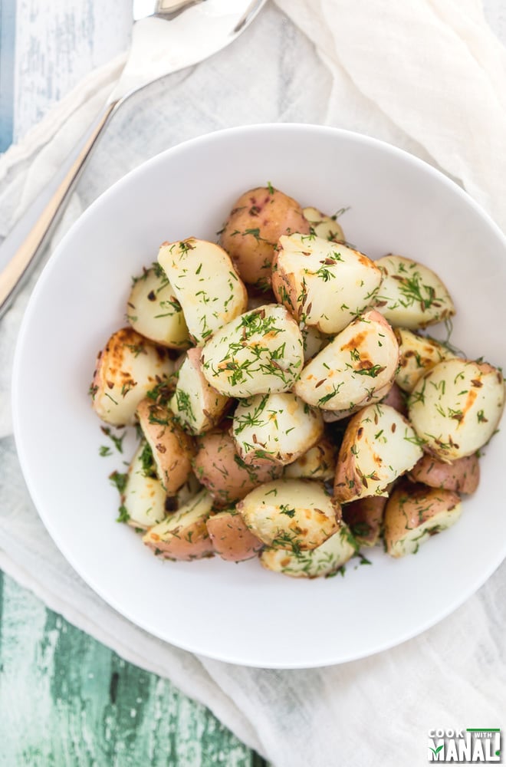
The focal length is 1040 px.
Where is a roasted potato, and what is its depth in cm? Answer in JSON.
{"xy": [323, 281], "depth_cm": 43.9}
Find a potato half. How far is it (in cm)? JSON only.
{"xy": [203, 284], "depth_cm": 45.1}
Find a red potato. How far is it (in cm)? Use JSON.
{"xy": [291, 514], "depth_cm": 45.5}
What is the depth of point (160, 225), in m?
0.489
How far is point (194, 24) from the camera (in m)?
0.513
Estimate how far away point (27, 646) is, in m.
0.560
